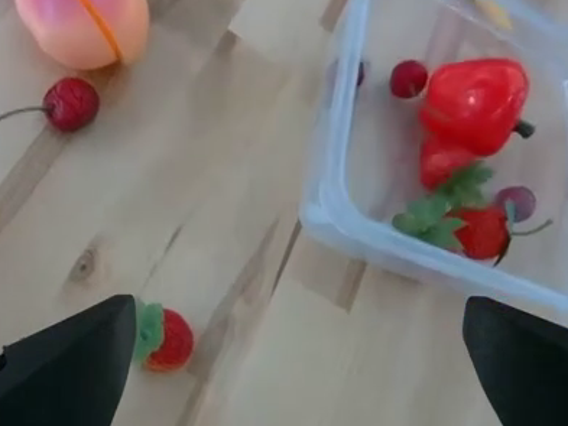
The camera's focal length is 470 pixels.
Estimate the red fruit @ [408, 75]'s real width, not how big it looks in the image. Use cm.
approximately 2.2 cm
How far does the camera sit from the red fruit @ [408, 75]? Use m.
approximately 0.283 m
